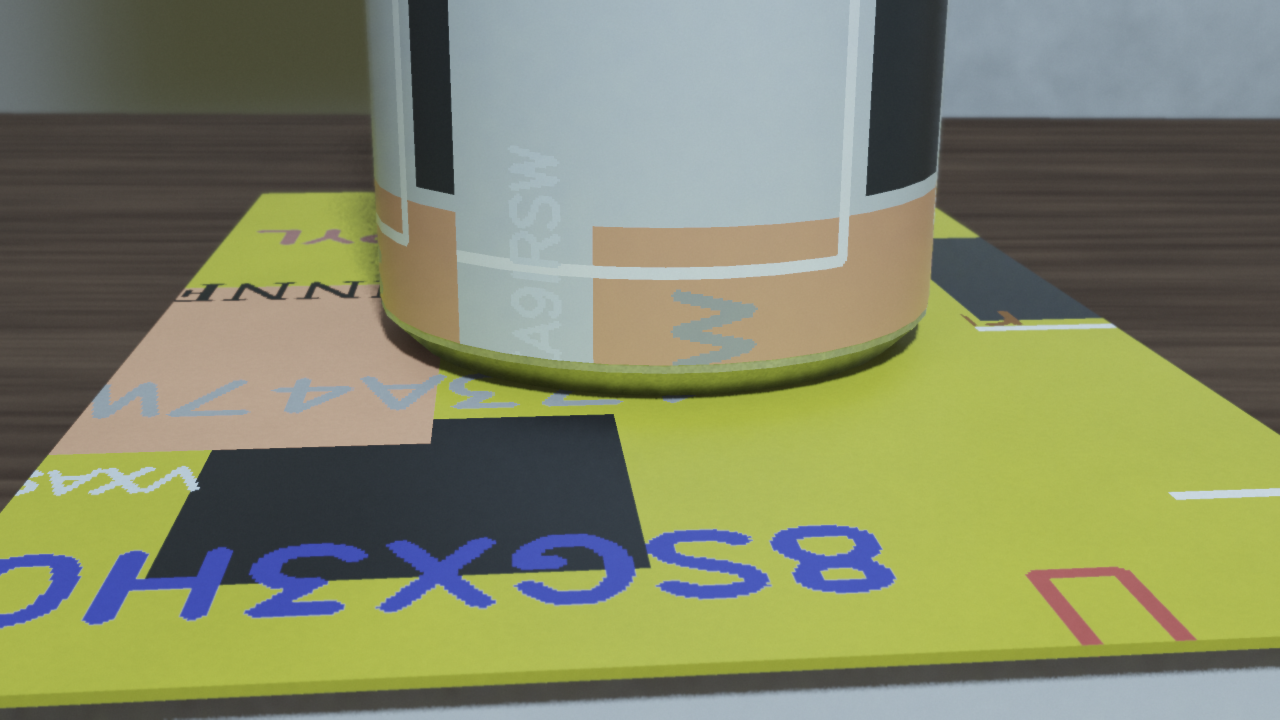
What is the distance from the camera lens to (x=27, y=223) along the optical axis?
1.046 ft

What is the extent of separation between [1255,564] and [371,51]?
11.5cm

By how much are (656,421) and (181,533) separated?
53mm

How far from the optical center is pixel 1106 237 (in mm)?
310

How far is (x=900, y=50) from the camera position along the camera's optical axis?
0.526 feet

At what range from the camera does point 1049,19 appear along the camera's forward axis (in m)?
1.117

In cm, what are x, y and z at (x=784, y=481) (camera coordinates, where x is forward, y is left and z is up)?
(14.0, -1.4, -1.2)

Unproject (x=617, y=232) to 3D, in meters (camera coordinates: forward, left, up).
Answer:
(0.154, 0.002, 0.014)

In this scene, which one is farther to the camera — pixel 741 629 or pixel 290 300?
pixel 290 300

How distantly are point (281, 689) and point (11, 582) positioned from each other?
0.031 m

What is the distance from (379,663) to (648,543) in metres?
0.029

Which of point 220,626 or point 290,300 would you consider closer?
point 220,626

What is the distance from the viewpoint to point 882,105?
0.525 feet

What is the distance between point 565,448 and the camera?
0.148 m

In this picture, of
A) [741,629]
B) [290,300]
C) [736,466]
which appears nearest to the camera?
[741,629]

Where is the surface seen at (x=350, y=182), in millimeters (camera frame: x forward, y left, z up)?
(369, 76, 46)

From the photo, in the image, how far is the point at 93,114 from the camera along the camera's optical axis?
0.491 m

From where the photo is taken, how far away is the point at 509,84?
153 millimetres

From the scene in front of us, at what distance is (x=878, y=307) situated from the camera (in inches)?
6.63

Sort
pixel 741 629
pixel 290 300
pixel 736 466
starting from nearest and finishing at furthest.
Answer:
1. pixel 741 629
2. pixel 736 466
3. pixel 290 300

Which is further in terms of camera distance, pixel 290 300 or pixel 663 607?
pixel 290 300

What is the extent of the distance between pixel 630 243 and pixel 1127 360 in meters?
0.068

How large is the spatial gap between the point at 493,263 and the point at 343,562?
0.049 m
